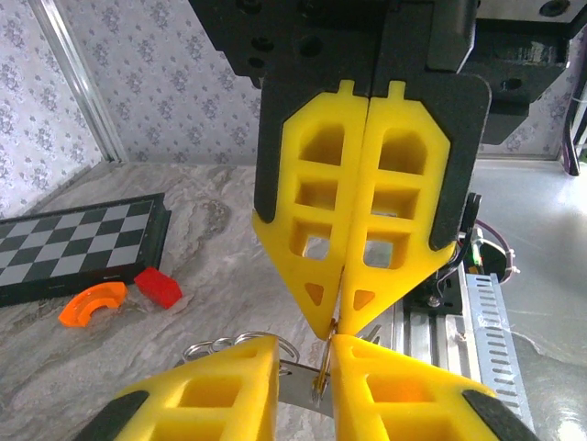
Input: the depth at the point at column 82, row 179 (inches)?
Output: Its depth is about 32.3 inches.
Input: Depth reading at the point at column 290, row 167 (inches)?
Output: I'd say 3.6 inches.
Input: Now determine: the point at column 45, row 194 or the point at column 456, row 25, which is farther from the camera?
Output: The point at column 45, row 194 lies farther out.
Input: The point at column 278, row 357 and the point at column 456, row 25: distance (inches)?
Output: Somewhere around 3.4 inches.
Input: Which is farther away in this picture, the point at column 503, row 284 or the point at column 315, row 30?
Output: The point at column 503, row 284 is the more distant one.
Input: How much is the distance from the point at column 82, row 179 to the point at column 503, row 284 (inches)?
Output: Best guess: 33.9 inches.
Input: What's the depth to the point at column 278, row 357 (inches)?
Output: Estimated at 3.4 inches.
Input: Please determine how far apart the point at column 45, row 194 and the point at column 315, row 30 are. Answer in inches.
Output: Straight line: 34.8 inches.
